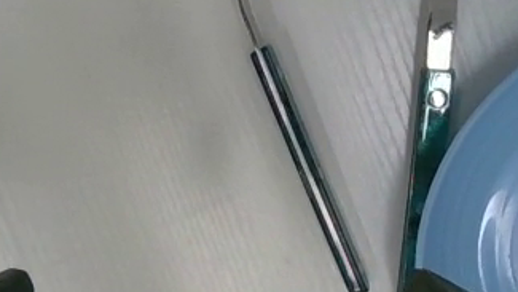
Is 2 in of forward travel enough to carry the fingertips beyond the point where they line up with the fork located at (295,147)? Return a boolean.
false
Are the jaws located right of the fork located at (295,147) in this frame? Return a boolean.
false
